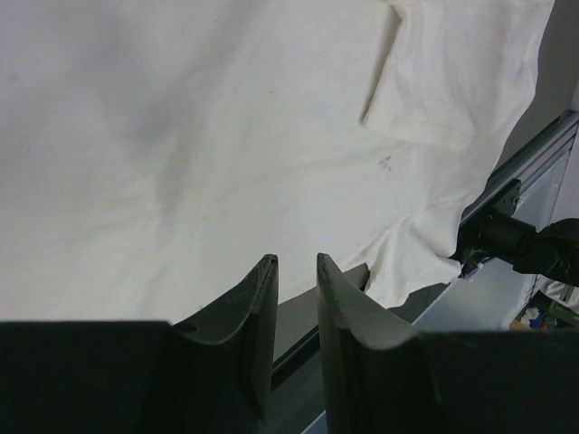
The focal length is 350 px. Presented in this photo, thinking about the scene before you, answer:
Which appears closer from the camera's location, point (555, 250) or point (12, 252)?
point (12, 252)

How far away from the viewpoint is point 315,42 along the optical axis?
0.752 feet

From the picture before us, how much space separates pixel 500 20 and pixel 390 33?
6.43 inches

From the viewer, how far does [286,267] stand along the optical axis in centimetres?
30.3

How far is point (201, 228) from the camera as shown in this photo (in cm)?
23.4

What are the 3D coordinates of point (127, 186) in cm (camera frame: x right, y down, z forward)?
(-9.2, -1.7, 19.3)

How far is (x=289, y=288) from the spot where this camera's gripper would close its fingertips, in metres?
0.176

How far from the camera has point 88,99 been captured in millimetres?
165

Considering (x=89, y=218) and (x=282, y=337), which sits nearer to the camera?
(x=89, y=218)

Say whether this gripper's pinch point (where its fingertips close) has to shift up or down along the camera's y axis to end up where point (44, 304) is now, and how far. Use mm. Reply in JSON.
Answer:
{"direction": "down", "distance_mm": 29}

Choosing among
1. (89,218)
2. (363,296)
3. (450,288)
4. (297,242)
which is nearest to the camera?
(363,296)

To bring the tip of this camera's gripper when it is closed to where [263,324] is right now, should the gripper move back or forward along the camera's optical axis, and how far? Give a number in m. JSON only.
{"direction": "back", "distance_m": 0.063}

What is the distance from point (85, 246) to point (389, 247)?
29.5cm

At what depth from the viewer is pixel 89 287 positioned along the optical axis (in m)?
0.204

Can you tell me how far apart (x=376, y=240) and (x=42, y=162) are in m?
0.296

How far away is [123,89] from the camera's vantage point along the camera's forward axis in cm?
17.3

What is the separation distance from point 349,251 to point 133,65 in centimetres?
24.9

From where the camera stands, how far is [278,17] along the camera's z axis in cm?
20.6

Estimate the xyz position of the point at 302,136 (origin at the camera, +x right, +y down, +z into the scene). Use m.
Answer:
(0.006, -0.058, 0.255)

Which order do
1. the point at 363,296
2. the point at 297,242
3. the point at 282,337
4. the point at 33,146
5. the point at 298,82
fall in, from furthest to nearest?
the point at 282,337
the point at 297,242
the point at 298,82
the point at 33,146
the point at 363,296

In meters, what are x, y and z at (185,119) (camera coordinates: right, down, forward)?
(-0.061, -0.055, 0.198)

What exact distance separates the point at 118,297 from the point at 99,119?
108 millimetres

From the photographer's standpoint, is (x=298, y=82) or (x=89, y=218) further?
(x=298, y=82)

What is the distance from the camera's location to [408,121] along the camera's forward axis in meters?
0.323

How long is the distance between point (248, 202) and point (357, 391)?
20.1cm

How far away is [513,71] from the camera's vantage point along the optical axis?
403mm

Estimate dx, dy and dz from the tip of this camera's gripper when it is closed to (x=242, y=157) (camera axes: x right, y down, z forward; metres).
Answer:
(-0.035, -0.058, 0.081)
